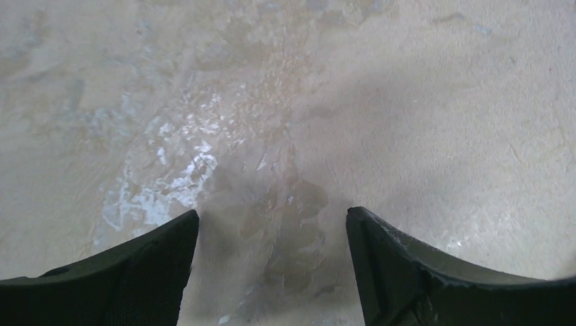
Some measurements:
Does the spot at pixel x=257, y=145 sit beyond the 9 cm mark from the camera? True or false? True.
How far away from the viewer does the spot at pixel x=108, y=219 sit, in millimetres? Its depth is about 154 mm.
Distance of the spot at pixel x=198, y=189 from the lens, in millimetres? Approximately 154 mm.
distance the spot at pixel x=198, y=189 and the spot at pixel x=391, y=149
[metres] 0.104 m
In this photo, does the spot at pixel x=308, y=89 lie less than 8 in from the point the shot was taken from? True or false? True.
